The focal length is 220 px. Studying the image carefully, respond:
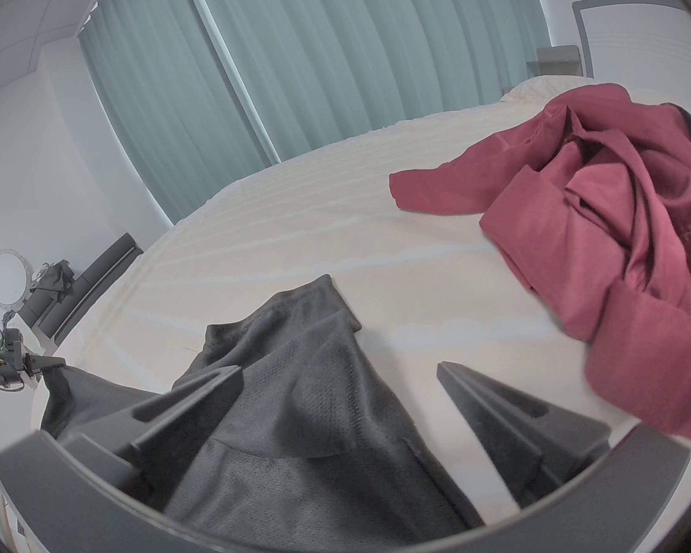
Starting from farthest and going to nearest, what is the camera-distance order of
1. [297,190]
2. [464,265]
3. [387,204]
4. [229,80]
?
[229,80], [297,190], [387,204], [464,265]

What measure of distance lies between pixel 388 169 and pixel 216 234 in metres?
0.388

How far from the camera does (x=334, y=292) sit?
17.2 centimetres

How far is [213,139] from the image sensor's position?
1248 millimetres

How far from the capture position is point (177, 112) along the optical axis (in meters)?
1.066

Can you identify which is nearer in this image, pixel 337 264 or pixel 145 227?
pixel 337 264

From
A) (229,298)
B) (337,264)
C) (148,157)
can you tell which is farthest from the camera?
(148,157)

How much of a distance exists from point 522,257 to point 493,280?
0.024 metres

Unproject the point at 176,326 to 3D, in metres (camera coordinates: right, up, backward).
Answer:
(-0.206, -0.066, -0.220)

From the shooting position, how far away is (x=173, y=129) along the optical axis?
1.160m

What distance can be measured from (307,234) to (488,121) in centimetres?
54.3

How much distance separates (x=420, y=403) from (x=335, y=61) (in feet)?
4.678

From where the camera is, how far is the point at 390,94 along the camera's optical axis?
936mm

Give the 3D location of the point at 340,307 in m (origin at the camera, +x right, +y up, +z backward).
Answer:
(-0.004, -0.022, -0.157)

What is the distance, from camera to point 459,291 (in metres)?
0.136

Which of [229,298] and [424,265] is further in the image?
[229,298]

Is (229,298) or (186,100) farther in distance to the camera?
(186,100)

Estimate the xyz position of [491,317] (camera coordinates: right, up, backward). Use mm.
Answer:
(86, -25, -115)

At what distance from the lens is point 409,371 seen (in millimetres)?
113

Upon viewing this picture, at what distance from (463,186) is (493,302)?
0.347ft

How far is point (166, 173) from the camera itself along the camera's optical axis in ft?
4.745

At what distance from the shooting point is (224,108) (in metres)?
1.080

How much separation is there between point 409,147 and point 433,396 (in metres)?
0.474
